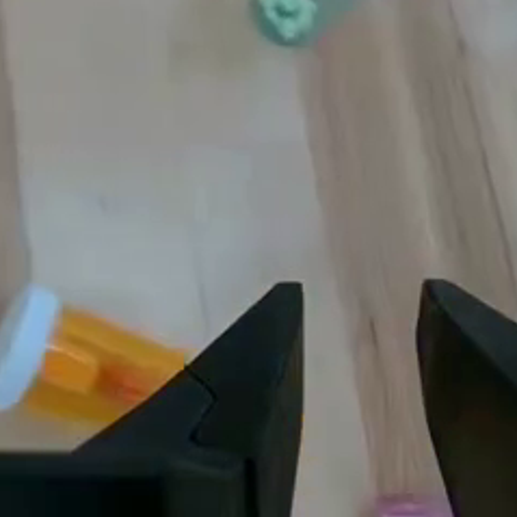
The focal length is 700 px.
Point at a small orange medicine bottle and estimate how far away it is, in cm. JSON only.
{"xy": [68, 368], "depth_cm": 15.6}
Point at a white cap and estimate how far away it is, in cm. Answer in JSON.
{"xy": [11, 364], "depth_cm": 14.4}
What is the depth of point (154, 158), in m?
0.192
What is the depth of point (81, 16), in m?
0.190
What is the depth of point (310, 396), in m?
0.200
